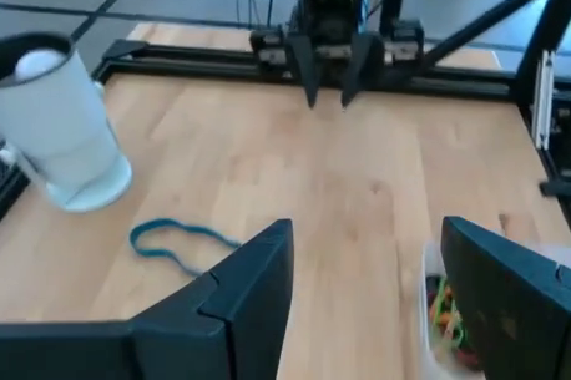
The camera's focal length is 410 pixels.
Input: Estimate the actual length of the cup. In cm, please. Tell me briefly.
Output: Maybe 21.6 cm.
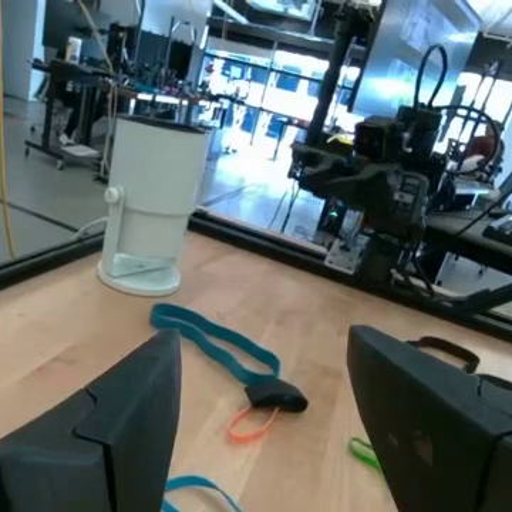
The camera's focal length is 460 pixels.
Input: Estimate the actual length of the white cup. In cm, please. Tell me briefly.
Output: Maybe 19.6 cm.
